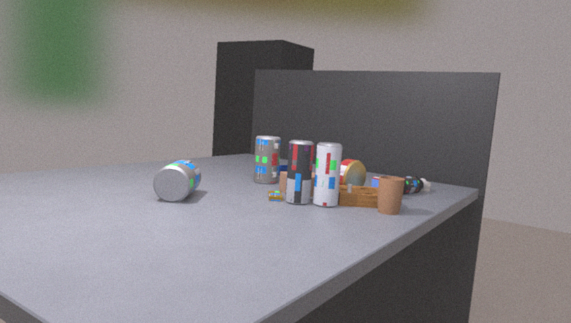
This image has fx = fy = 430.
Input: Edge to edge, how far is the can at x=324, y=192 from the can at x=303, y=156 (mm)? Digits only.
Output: 7
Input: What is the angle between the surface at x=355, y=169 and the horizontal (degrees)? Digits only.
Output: 90
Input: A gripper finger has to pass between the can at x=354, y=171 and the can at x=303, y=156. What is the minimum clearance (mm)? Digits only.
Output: 130
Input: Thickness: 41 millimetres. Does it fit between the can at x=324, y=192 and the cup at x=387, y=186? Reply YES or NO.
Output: YES.
